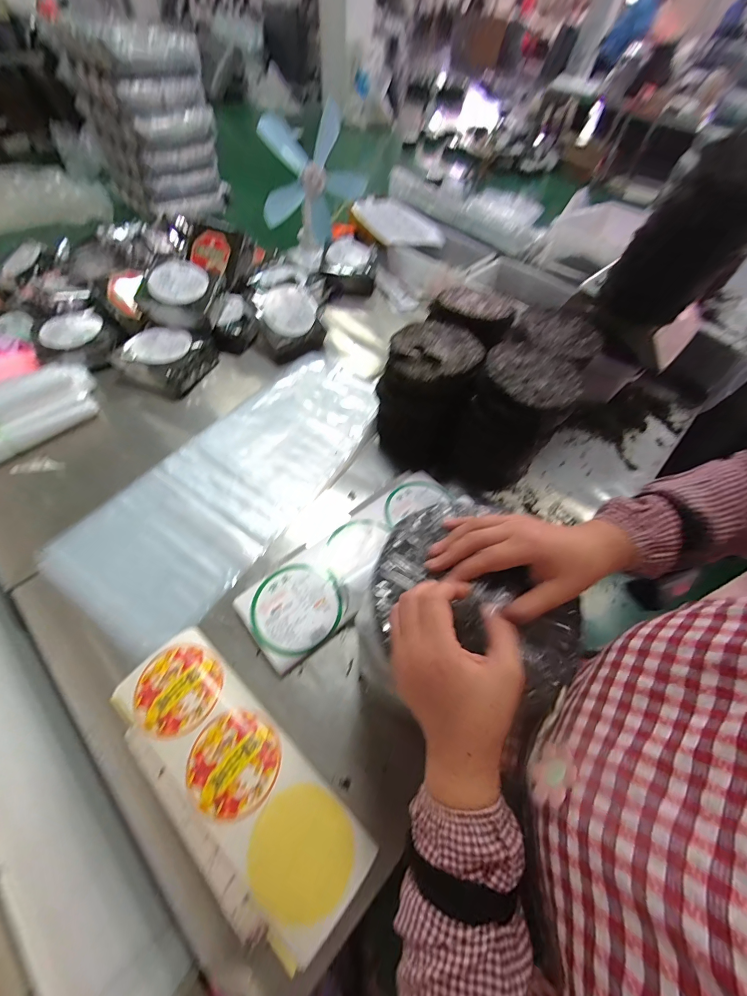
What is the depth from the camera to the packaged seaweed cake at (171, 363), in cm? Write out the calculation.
Edge pixels: (110, 359), (219, 359)
Real span across the view ≈ 30.5 cm
Span in the image = 219 − 110 = 109 px
Focal length ≈ 360 px
Depth = focal length × real span / span in the image = 360 × 30.5 / 109 = 100.7 cm
